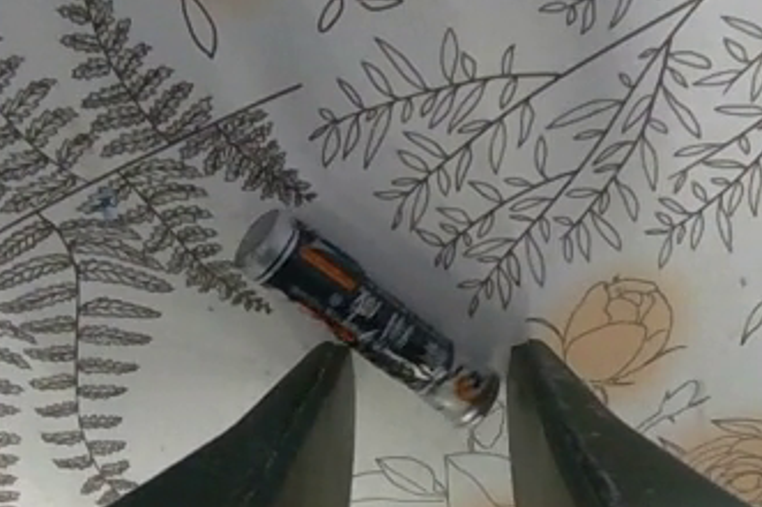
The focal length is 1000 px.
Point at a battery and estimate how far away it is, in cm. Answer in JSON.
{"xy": [286, 254], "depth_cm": 13.7}
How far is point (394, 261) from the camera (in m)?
0.143
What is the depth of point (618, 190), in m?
0.139
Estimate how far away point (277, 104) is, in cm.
13.1
